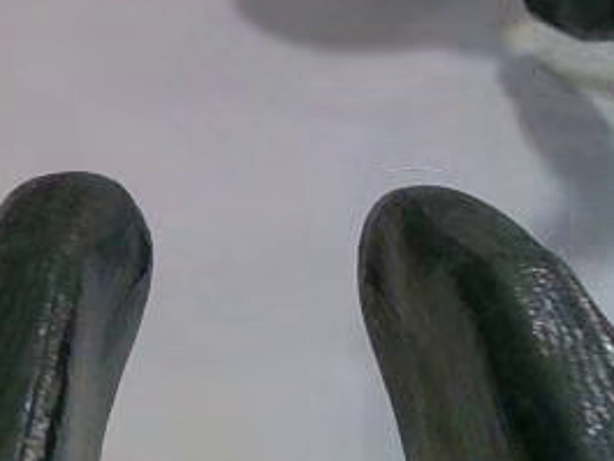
Need depth of the spot at pixel 480,161 from the camera. Write numbers in words.
Answer:
thirty centimetres
Kindly provide the distance between the spot at pixel 462,276 and the spot at pixel 480,161. Write numbers in words.
Answer:
twenty-three centimetres
How much further from the camera does the spot at pixel 573,209 appear to be than the spot at pixel 462,276? Write numbers in words.
Answer:
twenty centimetres
From where the camera stands, is the spot at pixel 35,381 or the spot at pixel 332,116 closer?
Answer:
the spot at pixel 35,381
Depth estimate for the spot at pixel 480,344, please. Write numbers in words.
Answer:
seven centimetres
